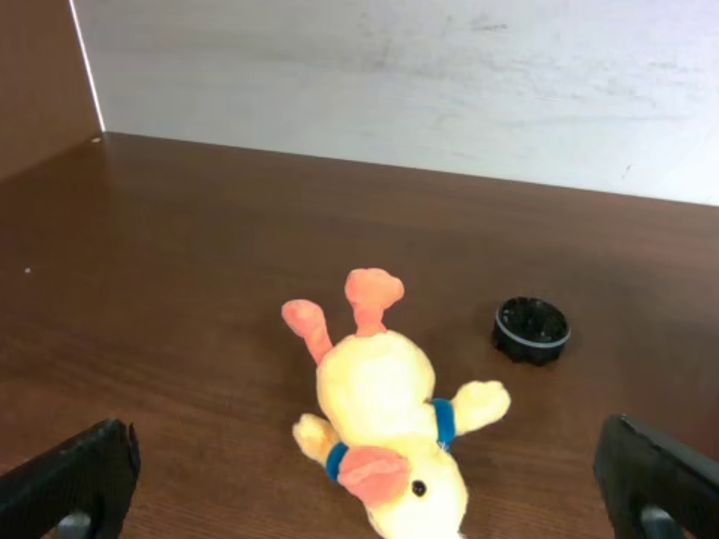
In terms of distance from the camera, is the toy closer or farther than the small round black cap at <534, 331>? Closer.
In comparison with the toy, is the small round black cap at <534, 331> positioned left or right in the photo? Right.
To reach the small round black cap at <534, 331>, which vertical direction in the picture must the toy travel? Up.
